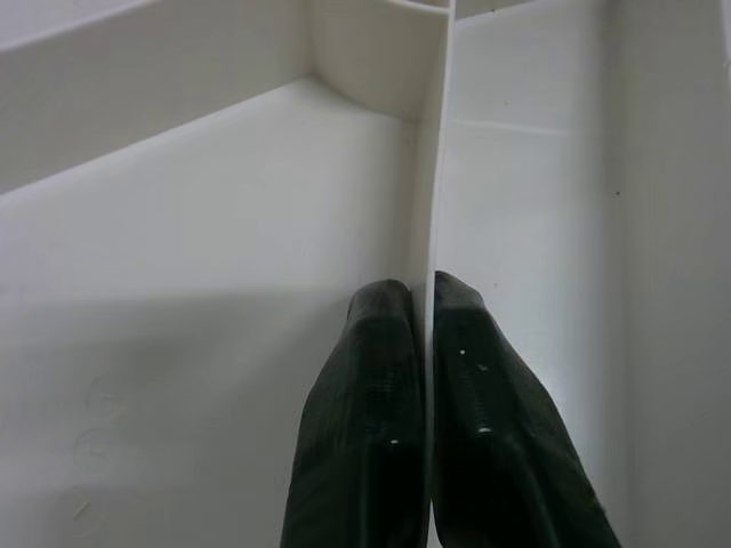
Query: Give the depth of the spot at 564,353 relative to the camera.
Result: 11.3 centimeters.
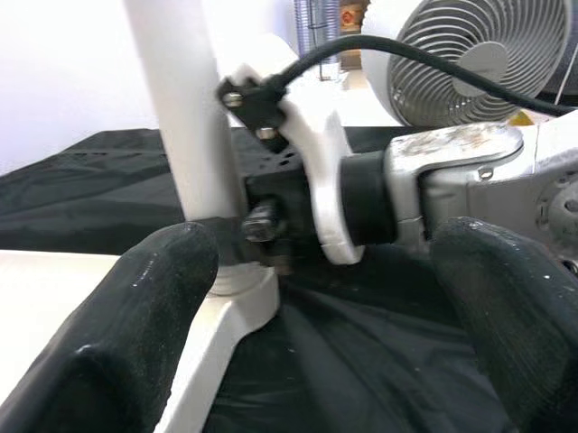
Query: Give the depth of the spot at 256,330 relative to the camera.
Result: 23.2 centimeters.
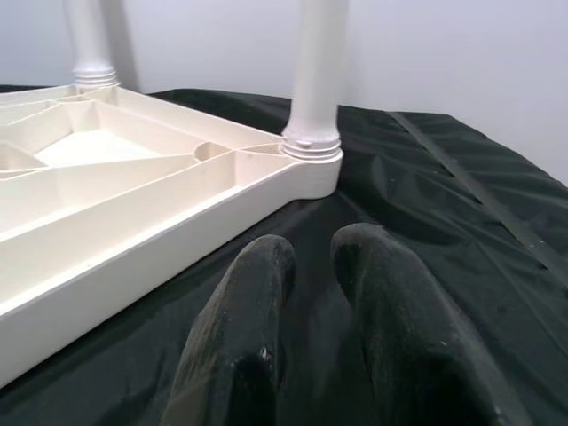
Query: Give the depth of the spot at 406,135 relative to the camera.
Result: 46.1 centimeters.
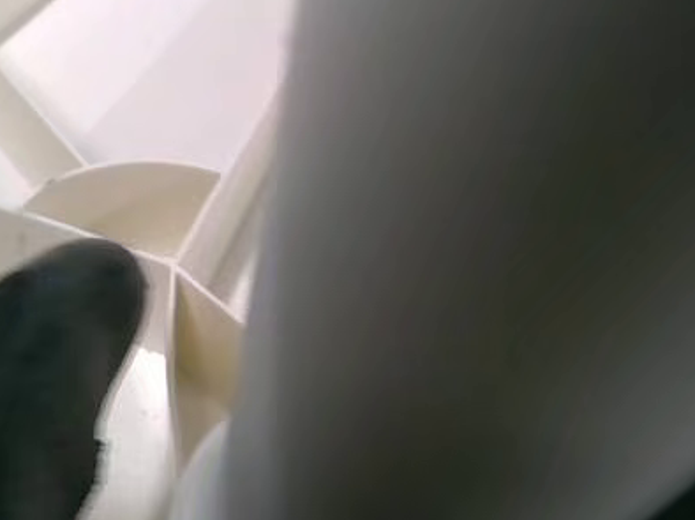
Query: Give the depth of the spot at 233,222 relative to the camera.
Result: 16.0 centimeters.
